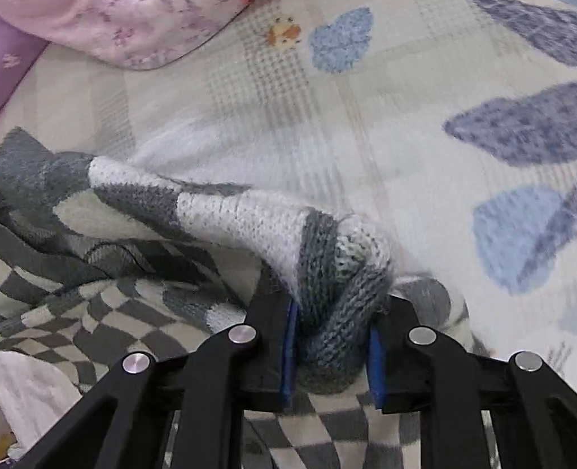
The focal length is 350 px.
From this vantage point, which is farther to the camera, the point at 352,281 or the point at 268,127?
the point at 268,127

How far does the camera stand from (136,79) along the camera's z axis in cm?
36.1

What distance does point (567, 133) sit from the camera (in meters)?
0.223

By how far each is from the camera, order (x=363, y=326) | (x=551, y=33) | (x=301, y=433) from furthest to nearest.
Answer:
(x=301, y=433) → (x=551, y=33) → (x=363, y=326)

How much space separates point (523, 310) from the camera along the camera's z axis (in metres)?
0.259

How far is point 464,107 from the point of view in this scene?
0.829 feet

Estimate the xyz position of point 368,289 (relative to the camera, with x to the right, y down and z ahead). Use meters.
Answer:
(0.022, 0.016, 0.096)

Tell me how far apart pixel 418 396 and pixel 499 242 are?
0.247 metres

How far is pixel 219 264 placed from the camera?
13.2 centimetres

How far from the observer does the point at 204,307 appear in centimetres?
14.1

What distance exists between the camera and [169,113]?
1.143 ft

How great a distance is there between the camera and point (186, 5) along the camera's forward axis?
274mm

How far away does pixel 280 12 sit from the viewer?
0.293 m

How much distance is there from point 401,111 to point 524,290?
19.6 centimetres

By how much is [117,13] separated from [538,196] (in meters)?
0.478

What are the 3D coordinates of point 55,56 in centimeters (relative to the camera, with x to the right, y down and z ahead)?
(-38.6, -26.0, 41.0)

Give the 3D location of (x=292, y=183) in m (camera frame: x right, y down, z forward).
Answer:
(0.003, -0.045, 0.311)

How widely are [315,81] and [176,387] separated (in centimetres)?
28.5

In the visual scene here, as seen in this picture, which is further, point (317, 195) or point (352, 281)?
point (317, 195)

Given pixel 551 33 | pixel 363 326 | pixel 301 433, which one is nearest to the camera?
pixel 363 326

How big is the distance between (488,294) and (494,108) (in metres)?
0.164

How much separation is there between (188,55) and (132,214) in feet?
0.899
